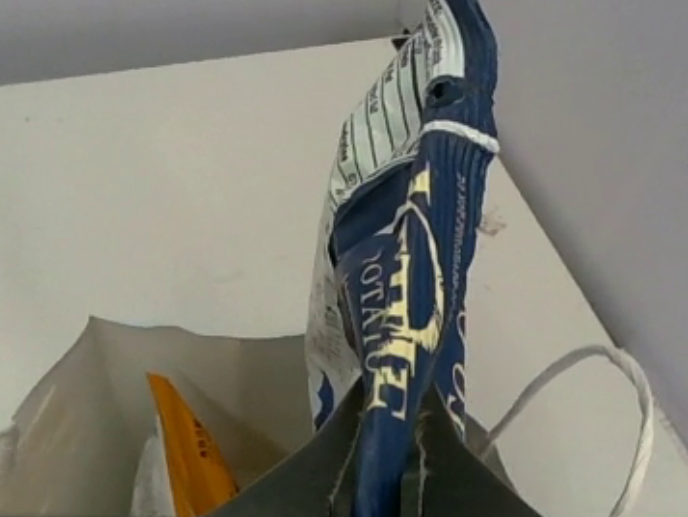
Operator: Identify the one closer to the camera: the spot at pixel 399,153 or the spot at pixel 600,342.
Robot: spot at pixel 399,153
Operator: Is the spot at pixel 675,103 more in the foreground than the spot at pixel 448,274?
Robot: No
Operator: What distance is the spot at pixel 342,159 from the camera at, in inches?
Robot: 6.4
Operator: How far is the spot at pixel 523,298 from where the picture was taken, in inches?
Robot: 25.3
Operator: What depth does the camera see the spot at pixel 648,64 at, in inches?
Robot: 21.0
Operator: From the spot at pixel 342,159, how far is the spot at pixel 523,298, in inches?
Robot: 20.0
